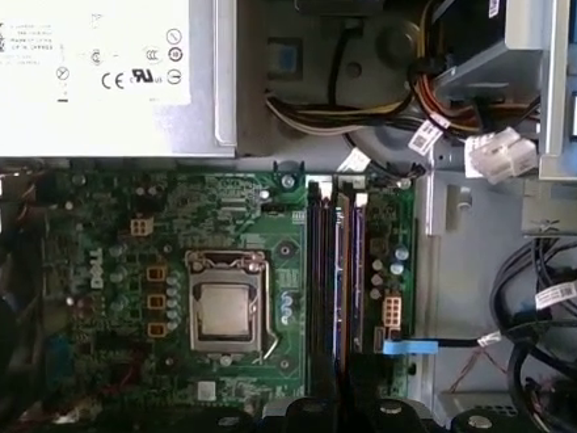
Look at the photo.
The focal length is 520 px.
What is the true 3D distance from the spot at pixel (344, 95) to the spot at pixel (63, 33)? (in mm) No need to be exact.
186 millimeters
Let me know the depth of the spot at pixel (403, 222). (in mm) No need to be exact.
327 millimeters
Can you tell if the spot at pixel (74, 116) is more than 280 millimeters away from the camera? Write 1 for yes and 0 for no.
0
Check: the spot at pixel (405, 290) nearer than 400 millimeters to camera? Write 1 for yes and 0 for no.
1
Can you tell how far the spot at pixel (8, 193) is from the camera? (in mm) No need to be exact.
301 millimeters
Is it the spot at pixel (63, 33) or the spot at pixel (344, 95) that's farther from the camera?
the spot at pixel (344, 95)
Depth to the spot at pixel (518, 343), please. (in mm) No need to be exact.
316 millimeters
